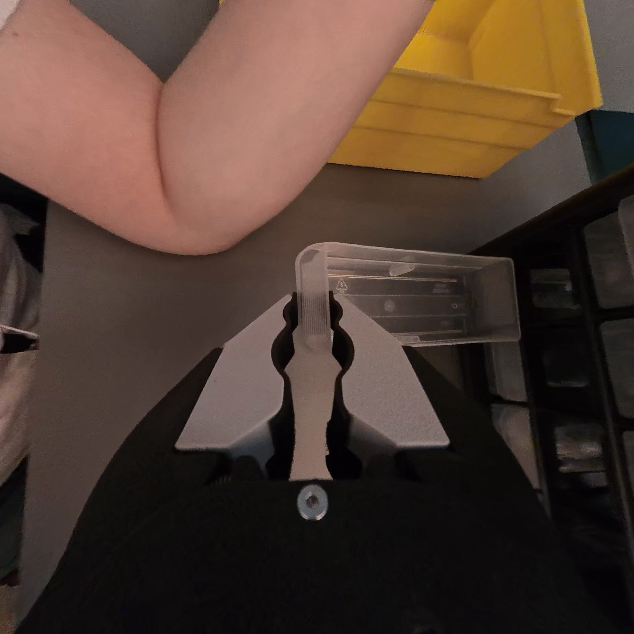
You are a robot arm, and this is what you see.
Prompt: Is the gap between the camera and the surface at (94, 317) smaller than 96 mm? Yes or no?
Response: no

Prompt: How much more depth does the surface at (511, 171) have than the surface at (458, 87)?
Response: 121 mm

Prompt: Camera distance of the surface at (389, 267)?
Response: 176 mm

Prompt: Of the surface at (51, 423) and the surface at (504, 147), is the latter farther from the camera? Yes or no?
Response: yes

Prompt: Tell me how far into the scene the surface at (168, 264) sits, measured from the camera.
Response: 234 mm

